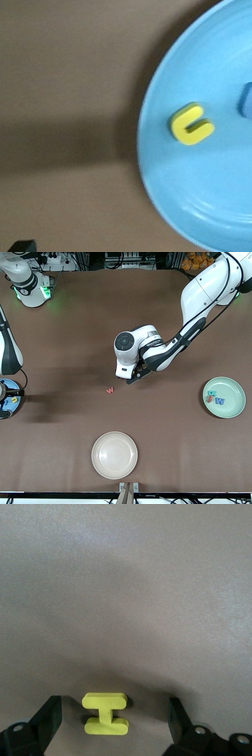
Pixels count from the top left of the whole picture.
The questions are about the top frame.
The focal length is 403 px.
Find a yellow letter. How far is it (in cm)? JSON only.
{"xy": [190, 124], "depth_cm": 26.3}
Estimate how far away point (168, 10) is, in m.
0.24
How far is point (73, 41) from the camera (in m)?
0.24
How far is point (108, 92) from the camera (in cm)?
25.0
